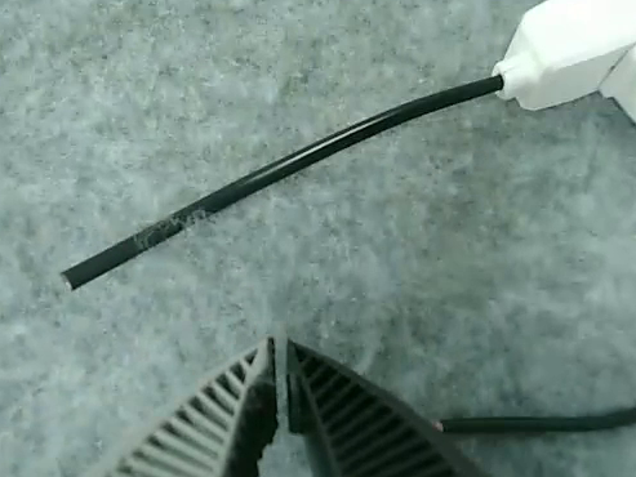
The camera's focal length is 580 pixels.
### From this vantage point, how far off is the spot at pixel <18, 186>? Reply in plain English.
It's about 0.173 meters away.

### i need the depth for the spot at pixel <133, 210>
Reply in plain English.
It's about 0.168 meters away.

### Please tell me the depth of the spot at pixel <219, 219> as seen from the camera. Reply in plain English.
Close to 0.165 meters.

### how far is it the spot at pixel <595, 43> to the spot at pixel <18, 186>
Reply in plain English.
Close to 0.161 meters.

